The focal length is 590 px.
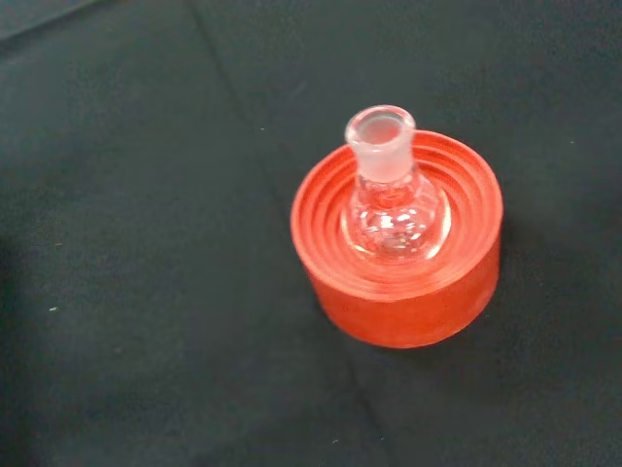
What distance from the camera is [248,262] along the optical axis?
0.33m

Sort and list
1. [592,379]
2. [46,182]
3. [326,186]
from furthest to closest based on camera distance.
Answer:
[46,182] > [326,186] > [592,379]

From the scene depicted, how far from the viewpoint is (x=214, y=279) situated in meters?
0.33

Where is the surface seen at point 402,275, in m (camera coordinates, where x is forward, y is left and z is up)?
(0.259, -0.039, -0.018)

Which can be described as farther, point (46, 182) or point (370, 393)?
point (46, 182)

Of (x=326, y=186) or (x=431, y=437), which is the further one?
(x=326, y=186)

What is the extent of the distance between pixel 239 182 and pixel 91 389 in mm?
144

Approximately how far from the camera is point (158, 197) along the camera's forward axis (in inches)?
14.70

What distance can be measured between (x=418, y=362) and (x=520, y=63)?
0.21 m

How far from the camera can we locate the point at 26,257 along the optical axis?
0.37 m

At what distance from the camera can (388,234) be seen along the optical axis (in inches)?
10.30

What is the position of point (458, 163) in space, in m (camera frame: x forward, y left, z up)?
(0.277, -0.067, 0.033)

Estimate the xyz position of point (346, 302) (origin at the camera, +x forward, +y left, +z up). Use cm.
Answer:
(25.6, -1.4, -2.9)

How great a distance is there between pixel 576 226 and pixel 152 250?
233mm

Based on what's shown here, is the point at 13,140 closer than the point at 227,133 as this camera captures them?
No

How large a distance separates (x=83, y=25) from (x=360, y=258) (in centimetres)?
37.0

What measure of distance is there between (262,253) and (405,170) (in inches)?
4.60

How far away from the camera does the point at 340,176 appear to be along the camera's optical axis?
0.29 m

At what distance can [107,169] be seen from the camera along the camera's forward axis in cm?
39.9

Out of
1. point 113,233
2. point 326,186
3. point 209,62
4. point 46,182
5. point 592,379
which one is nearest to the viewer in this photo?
point 592,379

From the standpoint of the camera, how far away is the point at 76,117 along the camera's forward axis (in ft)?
1.44

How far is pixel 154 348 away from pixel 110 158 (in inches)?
6.12

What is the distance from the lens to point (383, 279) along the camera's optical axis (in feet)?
0.85
